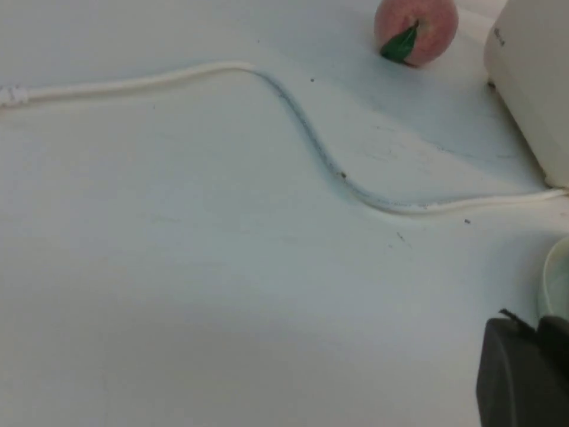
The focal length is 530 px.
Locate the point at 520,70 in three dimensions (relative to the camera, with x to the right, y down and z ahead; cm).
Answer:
(20.6, -12.5, 45.9)

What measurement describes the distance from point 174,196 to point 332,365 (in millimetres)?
125

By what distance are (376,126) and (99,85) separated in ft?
0.648

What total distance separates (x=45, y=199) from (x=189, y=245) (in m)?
0.072

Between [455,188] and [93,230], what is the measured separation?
0.245 meters

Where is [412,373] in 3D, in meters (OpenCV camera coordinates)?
(0.061, 0.076, 0.252)

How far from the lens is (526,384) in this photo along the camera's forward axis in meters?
0.088

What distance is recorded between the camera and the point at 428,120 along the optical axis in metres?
0.444

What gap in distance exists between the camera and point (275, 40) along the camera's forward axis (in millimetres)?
472

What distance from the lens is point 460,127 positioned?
45.1cm

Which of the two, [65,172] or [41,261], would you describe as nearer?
[41,261]

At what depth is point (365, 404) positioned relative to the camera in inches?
9.17

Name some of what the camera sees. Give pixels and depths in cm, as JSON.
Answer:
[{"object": "plate", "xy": [563, 273], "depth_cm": 33.6}]

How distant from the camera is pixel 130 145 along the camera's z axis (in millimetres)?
317

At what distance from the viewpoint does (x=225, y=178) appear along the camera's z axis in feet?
1.042

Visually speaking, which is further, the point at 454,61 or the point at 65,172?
the point at 454,61

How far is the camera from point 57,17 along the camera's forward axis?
0.399 meters
